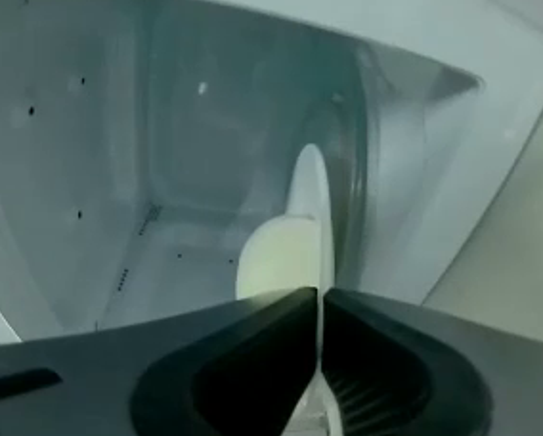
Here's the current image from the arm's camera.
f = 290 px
Relative to the camera, point (x=245, y=41) sits at a depth of 0.264 m.
The range from the camera to point (x=295, y=301) is 0.105 m.
The photo places point (x=211, y=272) at a depth of 0.376 m.
